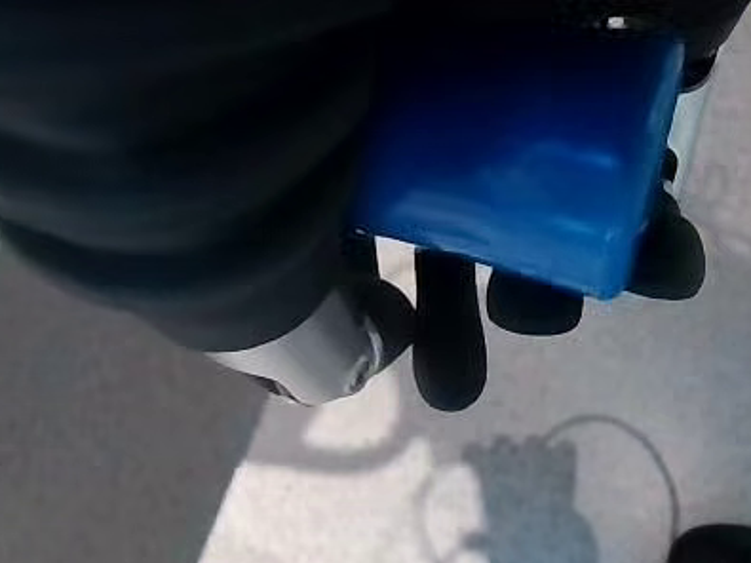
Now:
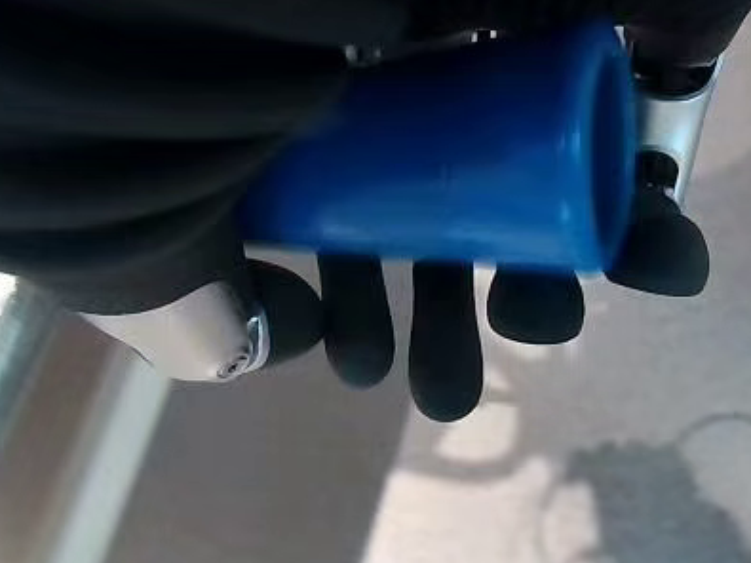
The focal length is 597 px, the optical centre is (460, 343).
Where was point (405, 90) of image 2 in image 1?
moved
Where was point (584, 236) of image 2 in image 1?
on the gripper
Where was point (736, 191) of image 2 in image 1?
hidden
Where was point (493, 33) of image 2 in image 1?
moved
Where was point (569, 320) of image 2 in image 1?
on the gripper
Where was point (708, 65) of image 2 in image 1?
on the gripper
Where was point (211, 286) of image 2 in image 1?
on the gripper
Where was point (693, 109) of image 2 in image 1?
on the gripper
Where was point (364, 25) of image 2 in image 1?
on the gripper
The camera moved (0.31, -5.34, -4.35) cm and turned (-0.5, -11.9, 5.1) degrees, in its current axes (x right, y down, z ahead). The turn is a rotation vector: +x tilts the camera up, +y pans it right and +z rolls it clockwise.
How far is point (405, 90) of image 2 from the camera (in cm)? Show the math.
Same point in image 1: it moved, so can't triangulate
Depth by eye ~ 8.1 cm
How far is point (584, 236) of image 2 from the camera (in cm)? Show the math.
Same point in image 1: it moves with the camera, so can't triangulate
Depth by eye ~ 7.8 cm
